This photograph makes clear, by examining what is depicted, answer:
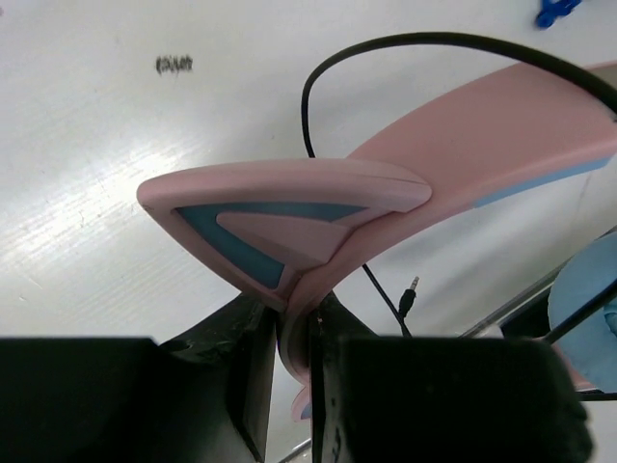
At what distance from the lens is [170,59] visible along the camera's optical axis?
297 millimetres

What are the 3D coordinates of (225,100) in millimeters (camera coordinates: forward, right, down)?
(314, -70, -112)

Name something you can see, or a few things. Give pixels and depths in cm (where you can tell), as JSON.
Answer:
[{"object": "pink cat-eared headband", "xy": [463, 154], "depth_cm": 7.2}, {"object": "thin black cable", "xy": [385, 42]}]

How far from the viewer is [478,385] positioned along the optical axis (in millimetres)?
32

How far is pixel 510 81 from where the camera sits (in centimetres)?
7.7

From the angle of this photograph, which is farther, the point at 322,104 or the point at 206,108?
the point at 322,104

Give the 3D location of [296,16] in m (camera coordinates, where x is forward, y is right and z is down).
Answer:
(0.313, -0.010, -0.182)

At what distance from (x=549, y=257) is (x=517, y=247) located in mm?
50

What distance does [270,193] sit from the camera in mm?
72

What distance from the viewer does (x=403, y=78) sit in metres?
0.348

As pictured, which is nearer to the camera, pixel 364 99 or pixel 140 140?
pixel 140 140

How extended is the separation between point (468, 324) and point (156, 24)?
42.6 centimetres

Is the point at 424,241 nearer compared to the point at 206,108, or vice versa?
the point at 206,108

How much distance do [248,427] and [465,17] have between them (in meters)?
0.397

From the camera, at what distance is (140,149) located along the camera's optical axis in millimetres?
307

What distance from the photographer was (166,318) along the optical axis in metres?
0.344

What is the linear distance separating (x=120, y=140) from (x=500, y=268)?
40.5 centimetres

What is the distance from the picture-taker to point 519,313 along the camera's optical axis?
44.1 cm
